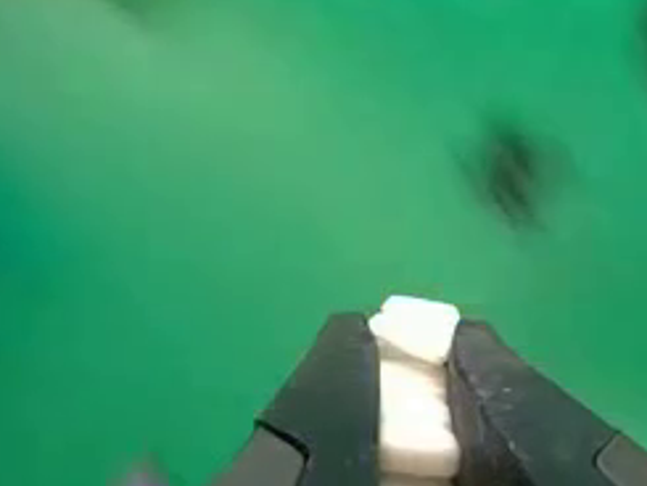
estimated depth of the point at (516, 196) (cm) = 27.1
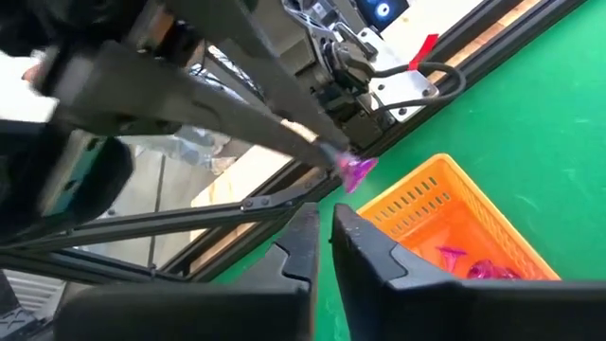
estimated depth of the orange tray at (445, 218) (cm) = 26.8
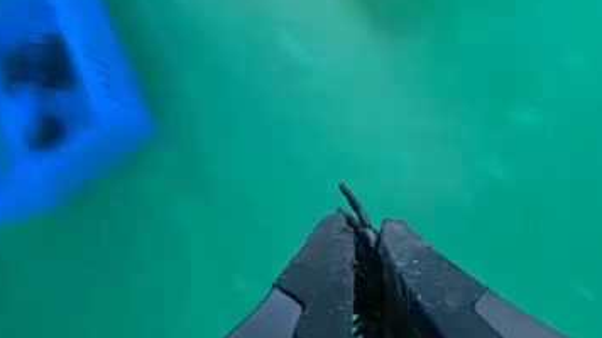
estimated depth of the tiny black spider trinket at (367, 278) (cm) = 9.5
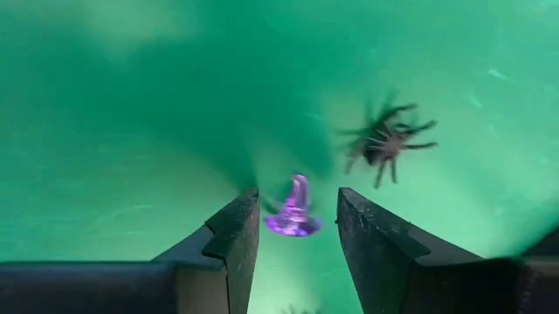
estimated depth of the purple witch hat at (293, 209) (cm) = 12.0
